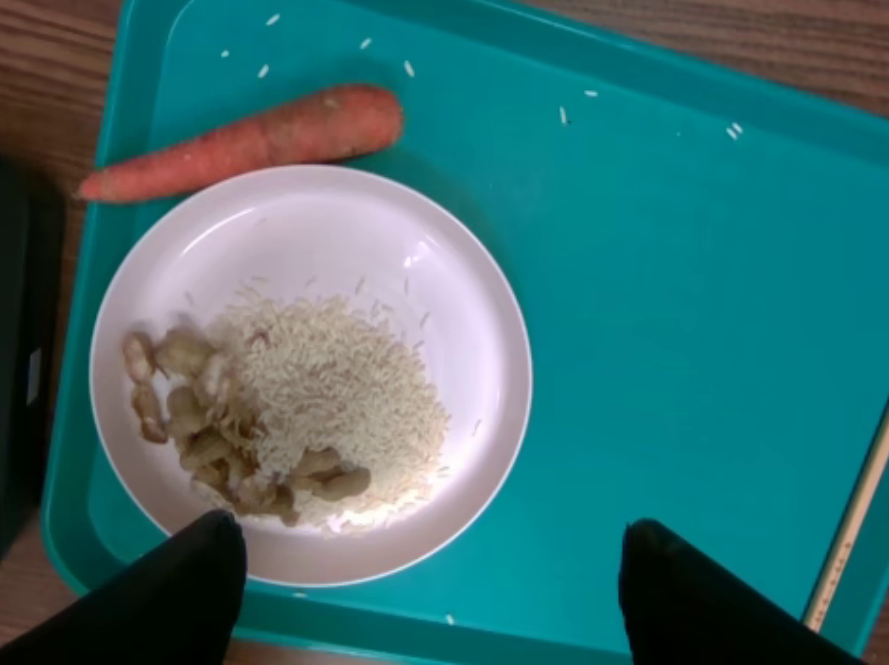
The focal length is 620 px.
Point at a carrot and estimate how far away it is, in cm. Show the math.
Location: (343, 123)
Edge pixels: (80, 187), (399, 107)
Apparent size = √((399 - 80)² + (187 - 107)²) = 329 px
Actual size ≈ 12.5 cm
Distance = focal length · actual size / apparent size = 620 · 12.5 / 329 = 23.6 cm
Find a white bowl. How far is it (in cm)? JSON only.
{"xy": [292, 223], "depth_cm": 25.9}
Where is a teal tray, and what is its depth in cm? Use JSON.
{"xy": [721, 259], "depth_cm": 28.9}
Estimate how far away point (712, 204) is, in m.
0.283
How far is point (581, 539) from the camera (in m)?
0.309
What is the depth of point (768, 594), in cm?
32.6
